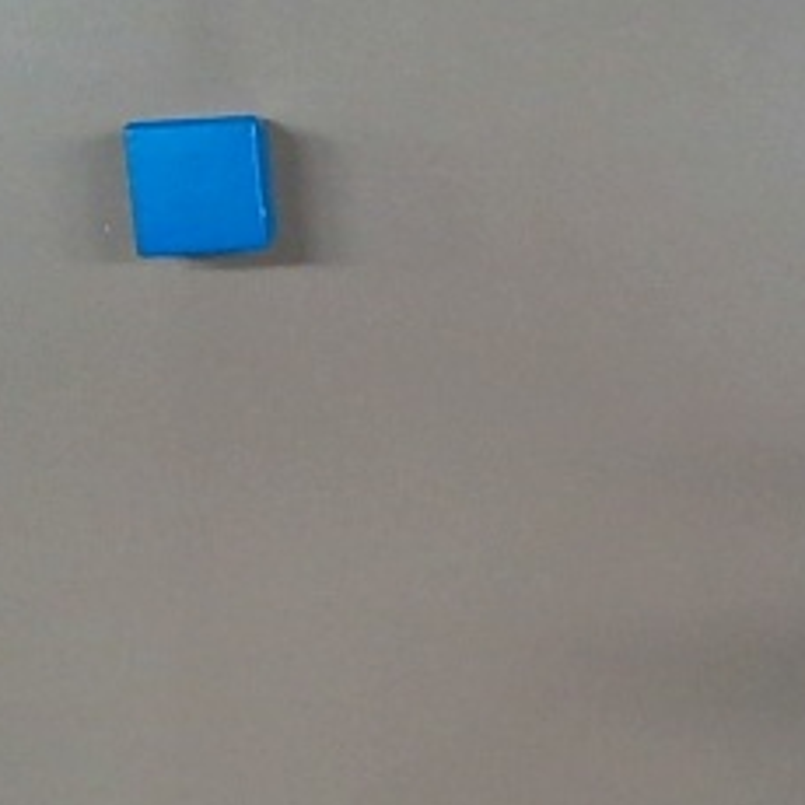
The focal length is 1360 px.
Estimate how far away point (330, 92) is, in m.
0.546
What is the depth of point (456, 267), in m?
0.566
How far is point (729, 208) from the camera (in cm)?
56.1
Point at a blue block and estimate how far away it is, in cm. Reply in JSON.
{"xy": [201, 197], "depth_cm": 51.6}
